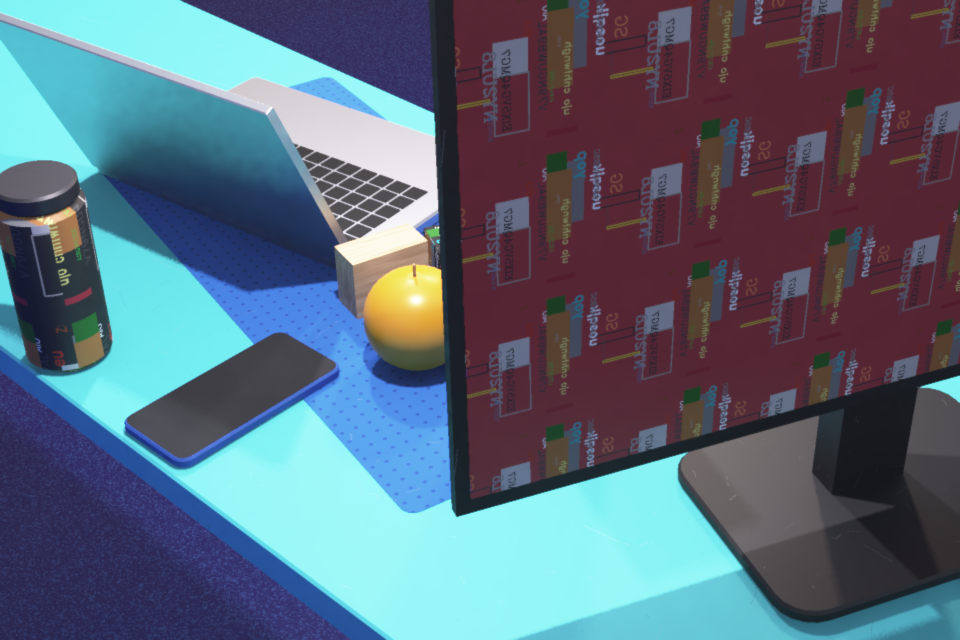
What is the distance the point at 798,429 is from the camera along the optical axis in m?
1.073

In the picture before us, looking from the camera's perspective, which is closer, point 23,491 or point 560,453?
point 560,453

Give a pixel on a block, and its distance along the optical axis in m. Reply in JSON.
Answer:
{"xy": [375, 262], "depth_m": 1.193}

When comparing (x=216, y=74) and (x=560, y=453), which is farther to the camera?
(x=216, y=74)

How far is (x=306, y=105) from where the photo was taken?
1.493 m

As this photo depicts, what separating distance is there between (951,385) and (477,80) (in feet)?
1.791

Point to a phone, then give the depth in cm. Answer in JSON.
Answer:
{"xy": [230, 399], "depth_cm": 111.8}

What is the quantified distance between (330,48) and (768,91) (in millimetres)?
2878

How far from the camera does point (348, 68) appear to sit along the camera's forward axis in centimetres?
350.2

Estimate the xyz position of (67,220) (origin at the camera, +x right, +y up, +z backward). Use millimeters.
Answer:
(-293, 71, -1095)

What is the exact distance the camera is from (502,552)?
993mm

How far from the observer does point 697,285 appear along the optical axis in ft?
2.819

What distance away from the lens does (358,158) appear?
1.403 m

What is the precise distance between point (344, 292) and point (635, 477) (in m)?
0.300

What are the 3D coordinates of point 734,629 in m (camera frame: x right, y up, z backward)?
(0.154, -0.187, -0.933)

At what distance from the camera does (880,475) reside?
1024mm

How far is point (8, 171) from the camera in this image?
111.0cm

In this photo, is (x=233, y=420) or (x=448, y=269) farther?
(x=233, y=420)

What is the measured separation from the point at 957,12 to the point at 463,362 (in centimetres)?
32.3
